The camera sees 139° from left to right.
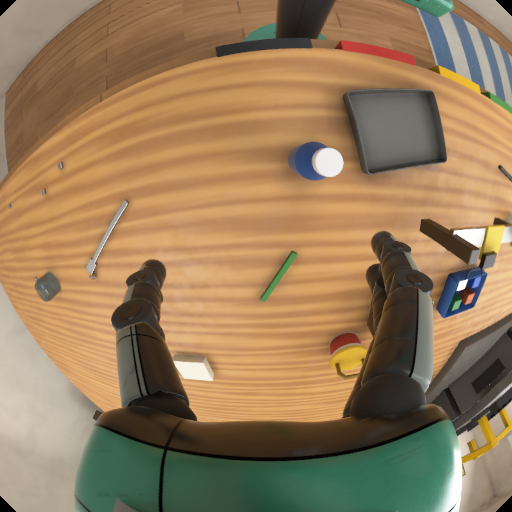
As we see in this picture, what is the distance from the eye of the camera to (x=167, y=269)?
18.32 inches

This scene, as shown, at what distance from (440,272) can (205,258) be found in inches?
24.90

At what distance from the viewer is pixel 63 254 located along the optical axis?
1.533 feet

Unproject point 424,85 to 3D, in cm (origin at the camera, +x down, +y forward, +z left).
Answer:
(-36.7, 24.1, -36.2)

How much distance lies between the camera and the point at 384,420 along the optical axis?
0.025m

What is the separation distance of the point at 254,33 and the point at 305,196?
1094mm

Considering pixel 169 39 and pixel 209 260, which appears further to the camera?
pixel 169 39

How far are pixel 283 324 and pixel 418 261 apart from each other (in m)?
0.390

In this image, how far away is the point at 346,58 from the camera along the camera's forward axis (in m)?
0.247

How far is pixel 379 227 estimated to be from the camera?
0.396 meters

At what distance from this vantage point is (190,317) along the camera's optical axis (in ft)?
1.735

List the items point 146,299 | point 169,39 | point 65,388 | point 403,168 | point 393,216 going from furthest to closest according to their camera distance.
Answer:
1. point 65,388
2. point 169,39
3. point 393,216
4. point 403,168
5. point 146,299

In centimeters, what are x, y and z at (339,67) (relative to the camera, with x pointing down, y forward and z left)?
(-35.0, 25.9, -15.5)

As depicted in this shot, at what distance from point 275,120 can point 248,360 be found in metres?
0.632

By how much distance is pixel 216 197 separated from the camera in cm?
38.8

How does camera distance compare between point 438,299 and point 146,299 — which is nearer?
point 146,299

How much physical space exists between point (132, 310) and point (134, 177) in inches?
15.83

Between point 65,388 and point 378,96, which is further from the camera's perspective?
point 65,388

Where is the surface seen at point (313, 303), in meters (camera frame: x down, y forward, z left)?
(0.115, 0.489, -0.139)

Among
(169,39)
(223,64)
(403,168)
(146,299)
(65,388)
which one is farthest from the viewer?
(65,388)

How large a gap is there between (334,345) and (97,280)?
704 mm

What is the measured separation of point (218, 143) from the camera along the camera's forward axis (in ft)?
1.123

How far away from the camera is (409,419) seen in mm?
22
